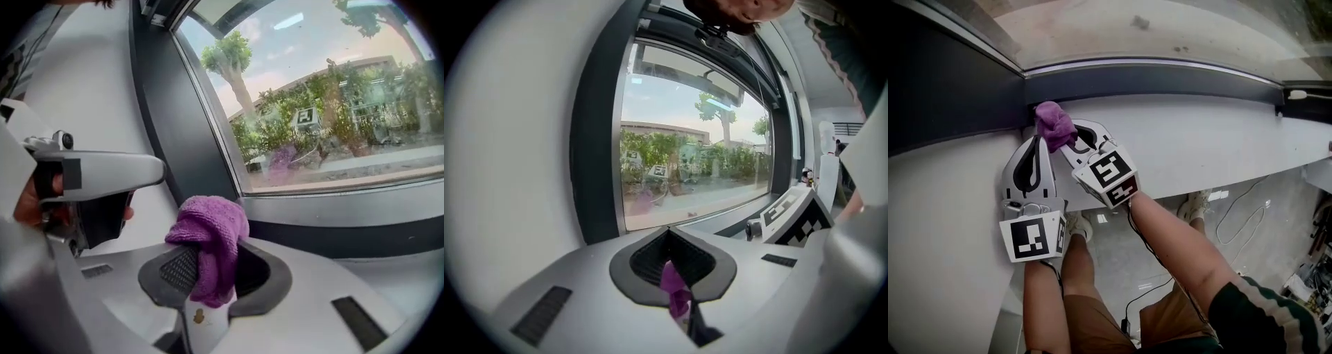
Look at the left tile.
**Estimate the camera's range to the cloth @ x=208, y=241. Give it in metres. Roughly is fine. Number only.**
0.08

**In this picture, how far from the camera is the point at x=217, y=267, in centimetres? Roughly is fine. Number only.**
8

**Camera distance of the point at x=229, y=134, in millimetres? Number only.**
224

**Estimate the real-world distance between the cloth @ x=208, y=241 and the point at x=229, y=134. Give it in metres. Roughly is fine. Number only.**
0.20

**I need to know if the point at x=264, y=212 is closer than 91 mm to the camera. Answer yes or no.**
No

